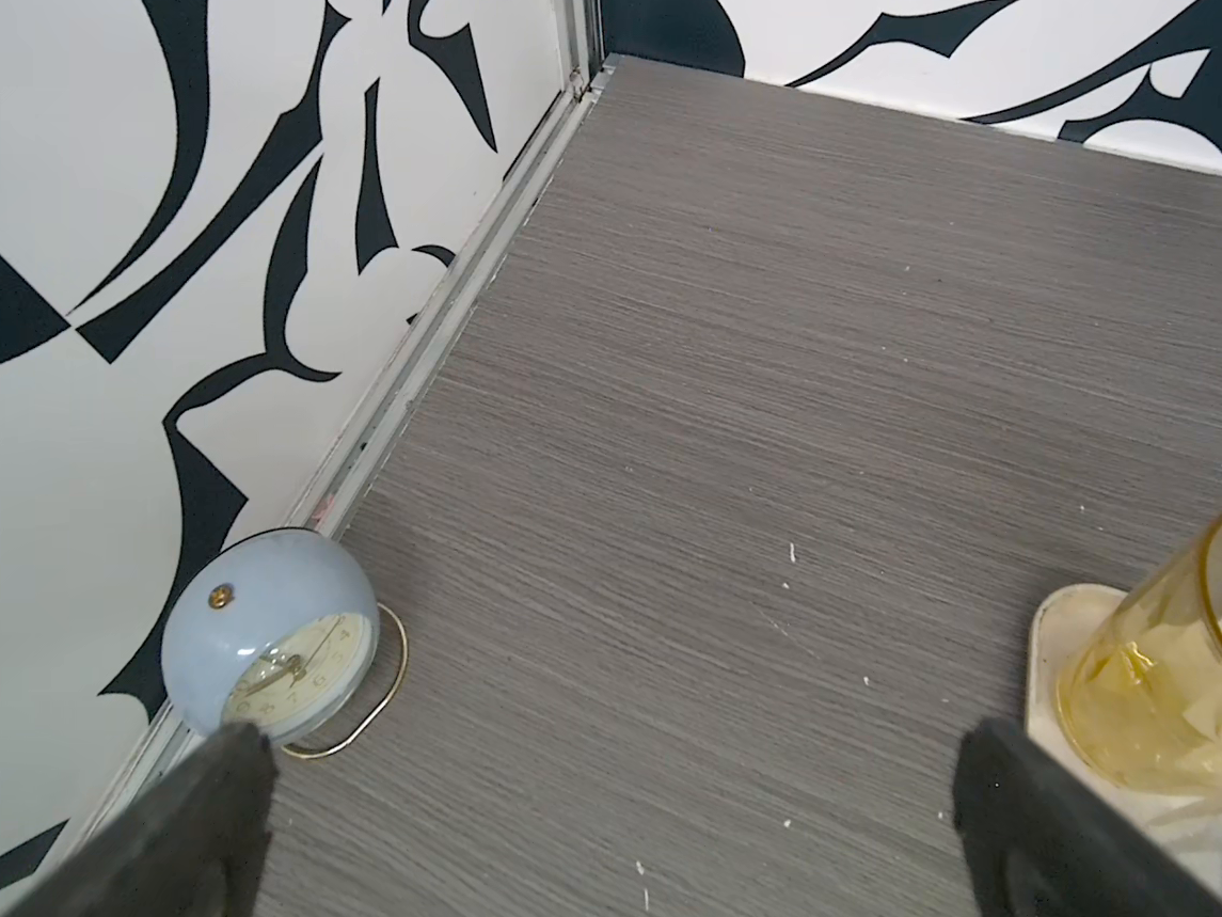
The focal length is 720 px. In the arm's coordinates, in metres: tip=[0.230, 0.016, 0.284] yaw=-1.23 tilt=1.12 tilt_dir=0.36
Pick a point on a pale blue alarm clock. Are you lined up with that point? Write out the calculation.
Pale blue alarm clock: at (274, 649)
Where the gripper would land, going straight down: (624, 894)
Gap right in the picture ≈ -0.141 m
Gap up in the picture ≈ 0.074 m
Picture right, in the arm's axes = (cos(yaw), sin(yaw)) = (cos(-1.23), sin(-1.23)) = (0.334, -0.942)
Picture up, in the arm's axes = (-sin(yaw), cos(yaw)) = (0.942, 0.334)
Move = gap right · picture right + gap up · picture up = -0.141 · (0.334, -0.942) + 0.074 · (0.942, 0.334) = (0.023, 0.158) m
Target = tip + move = (0.230, 0.016) + (0.023, 0.158) = (0.253, 0.174) m
Length of the move = √(0.023² + 0.158²) = 0.160 m
Lined up (within 0.02 m)? 0.160 ≥ 0.02, so no
